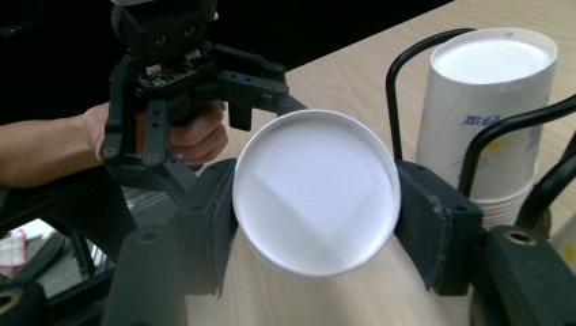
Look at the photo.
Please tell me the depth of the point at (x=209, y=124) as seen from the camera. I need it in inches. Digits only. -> 8.7
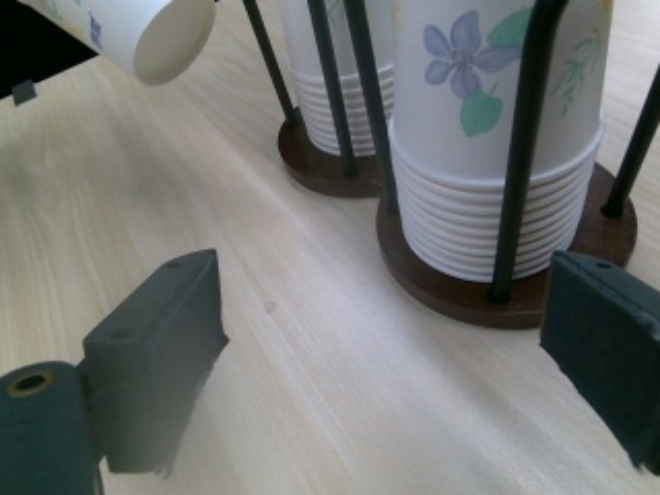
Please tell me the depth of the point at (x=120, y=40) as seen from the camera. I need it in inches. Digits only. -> 7.6
